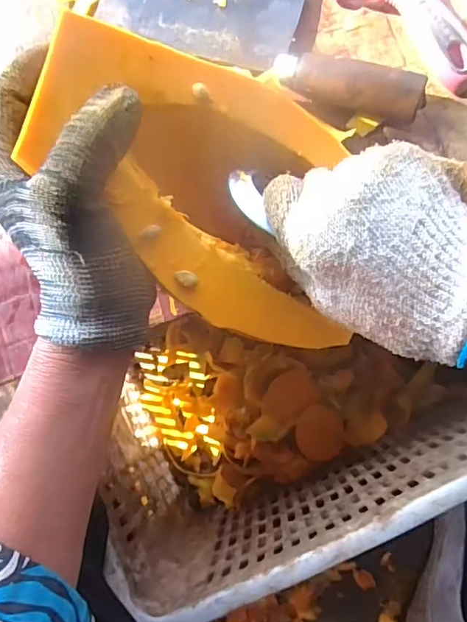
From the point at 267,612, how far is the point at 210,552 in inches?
8.06

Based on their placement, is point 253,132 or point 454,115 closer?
point 253,132

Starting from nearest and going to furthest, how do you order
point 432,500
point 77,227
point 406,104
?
point 77,227 < point 406,104 < point 432,500

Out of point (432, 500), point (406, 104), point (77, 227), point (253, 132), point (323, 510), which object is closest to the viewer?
point (77, 227)

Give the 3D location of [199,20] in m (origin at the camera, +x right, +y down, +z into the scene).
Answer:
(-0.025, -0.213, 0.380)

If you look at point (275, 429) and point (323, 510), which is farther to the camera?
point (275, 429)

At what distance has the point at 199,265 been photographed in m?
0.261

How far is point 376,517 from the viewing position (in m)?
0.392

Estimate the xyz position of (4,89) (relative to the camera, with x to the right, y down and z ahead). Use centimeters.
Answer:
(-10.6, -10.2, 24.1)

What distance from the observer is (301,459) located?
612 mm

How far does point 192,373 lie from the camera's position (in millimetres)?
671

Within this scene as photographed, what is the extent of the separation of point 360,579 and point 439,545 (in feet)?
0.372

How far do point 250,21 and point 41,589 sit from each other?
0.377m

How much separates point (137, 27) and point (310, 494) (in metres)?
0.472

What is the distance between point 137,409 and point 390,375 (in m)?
0.326

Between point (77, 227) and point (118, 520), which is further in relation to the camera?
point (118, 520)

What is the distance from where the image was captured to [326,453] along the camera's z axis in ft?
2.031

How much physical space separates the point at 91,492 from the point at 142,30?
0.323 metres

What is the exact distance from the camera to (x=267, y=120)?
10.64 inches

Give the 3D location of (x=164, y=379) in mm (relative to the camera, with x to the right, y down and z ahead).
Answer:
(-94, 94, 694)

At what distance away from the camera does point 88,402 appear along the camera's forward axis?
23.7 cm

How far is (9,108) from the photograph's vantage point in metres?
0.242

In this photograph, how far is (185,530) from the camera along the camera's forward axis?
0.598 meters
